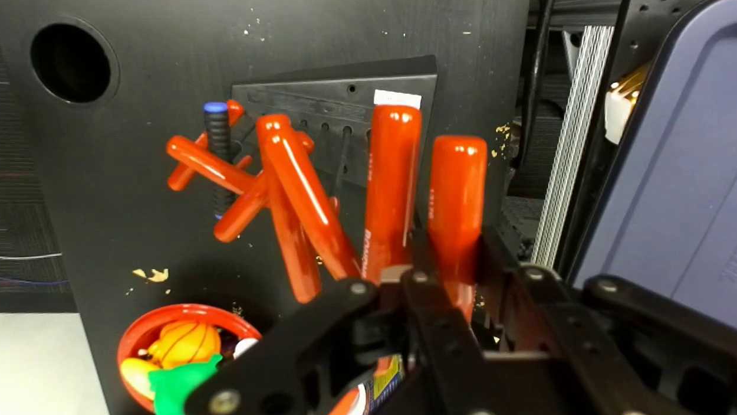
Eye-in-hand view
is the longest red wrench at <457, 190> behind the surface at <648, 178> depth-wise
No.
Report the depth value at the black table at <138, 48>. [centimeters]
41.1
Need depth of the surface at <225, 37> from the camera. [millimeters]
410
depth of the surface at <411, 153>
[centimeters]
16.6
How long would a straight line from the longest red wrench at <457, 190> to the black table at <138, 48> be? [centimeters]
38.6
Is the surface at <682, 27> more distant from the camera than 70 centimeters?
No.
